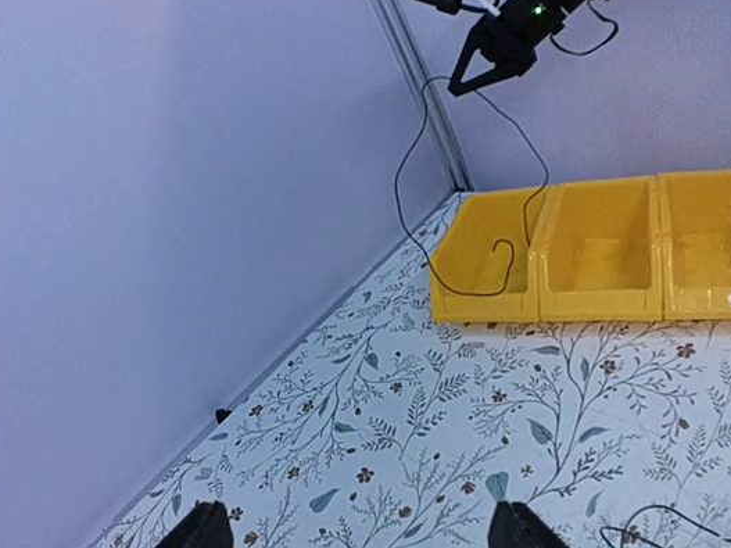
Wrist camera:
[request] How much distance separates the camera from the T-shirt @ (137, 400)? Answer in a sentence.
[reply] This photo doesn't show any T-shirt.
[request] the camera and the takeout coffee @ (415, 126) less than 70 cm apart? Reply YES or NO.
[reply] There isn't a takeout coffee in this view.
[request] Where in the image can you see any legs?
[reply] I don't see the legs anywhere in the frame.
